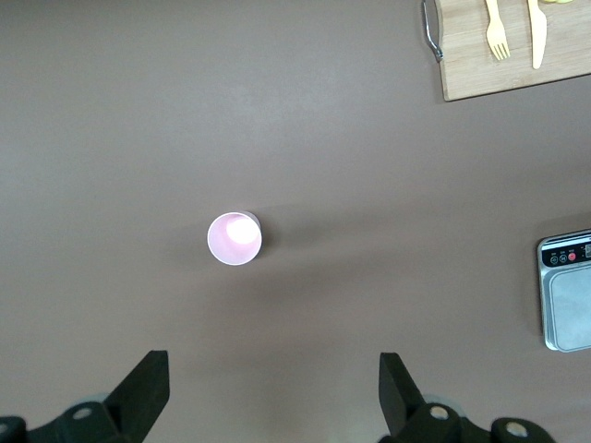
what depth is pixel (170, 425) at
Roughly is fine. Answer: 65 centimeters
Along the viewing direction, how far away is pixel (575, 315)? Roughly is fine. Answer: 59 centimeters
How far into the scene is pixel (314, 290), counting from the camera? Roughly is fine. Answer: 61 centimeters
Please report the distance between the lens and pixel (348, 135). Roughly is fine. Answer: 56 centimeters
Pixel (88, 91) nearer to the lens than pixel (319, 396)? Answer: yes
